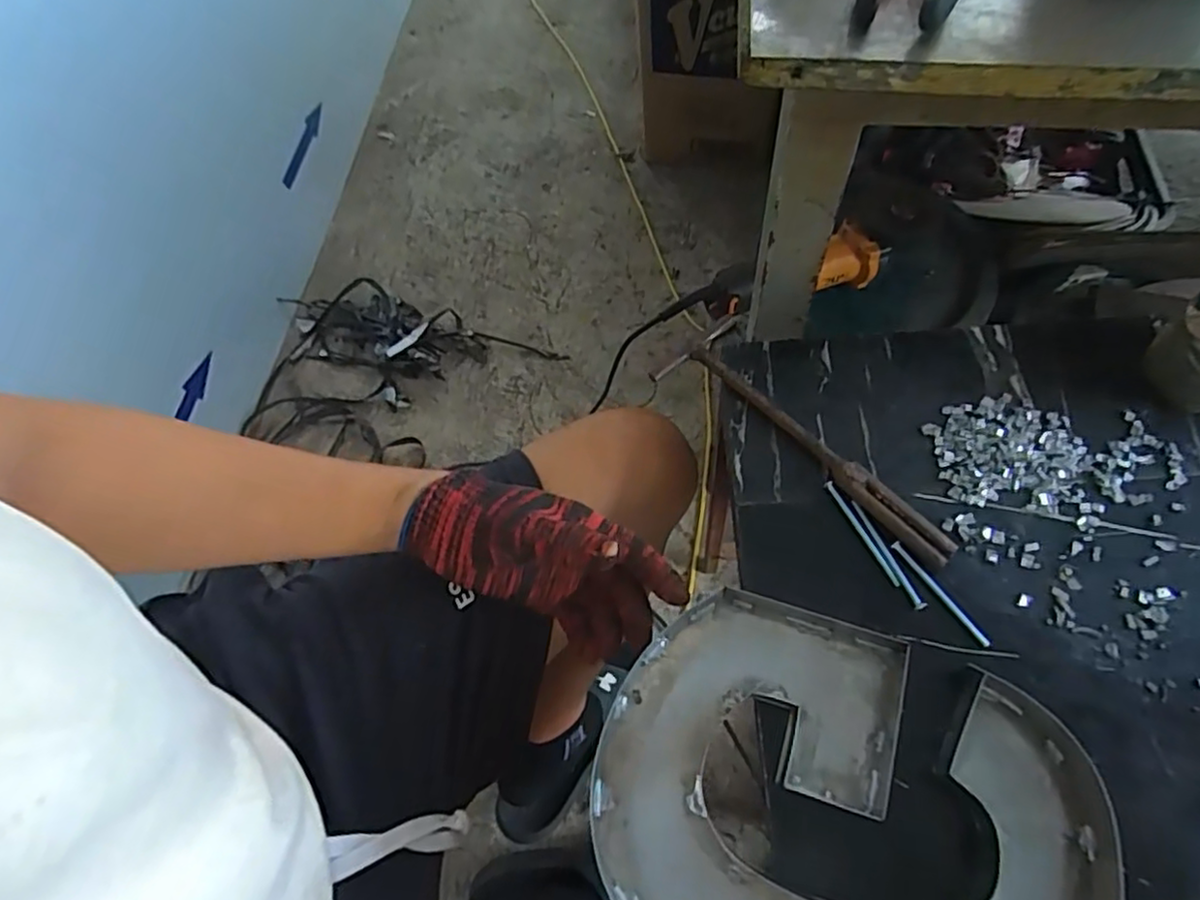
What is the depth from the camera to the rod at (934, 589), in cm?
39.3
